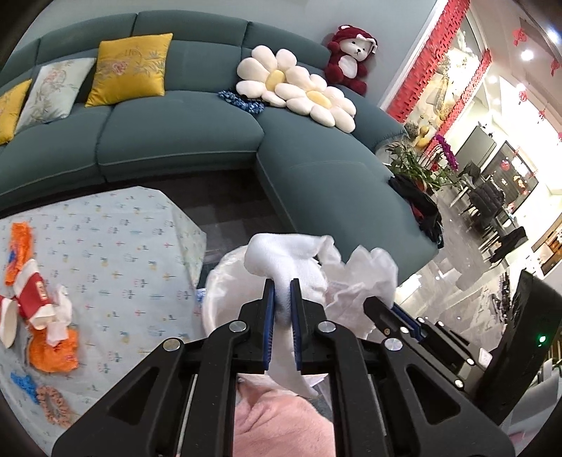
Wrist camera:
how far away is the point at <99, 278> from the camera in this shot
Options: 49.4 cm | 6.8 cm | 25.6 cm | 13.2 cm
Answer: 25.6 cm
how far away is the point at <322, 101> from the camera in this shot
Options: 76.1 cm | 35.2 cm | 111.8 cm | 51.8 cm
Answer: 111.8 cm
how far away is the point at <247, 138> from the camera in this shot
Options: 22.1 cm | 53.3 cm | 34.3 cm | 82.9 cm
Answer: 82.9 cm
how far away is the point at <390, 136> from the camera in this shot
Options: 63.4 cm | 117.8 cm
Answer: 117.8 cm
